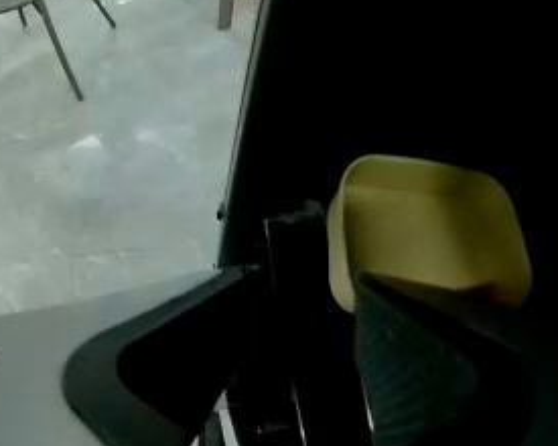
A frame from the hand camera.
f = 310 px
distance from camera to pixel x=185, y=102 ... 39.8 in.
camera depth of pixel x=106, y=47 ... 39.8 in.
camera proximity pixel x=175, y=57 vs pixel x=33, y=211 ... Pixel x=33, y=211.
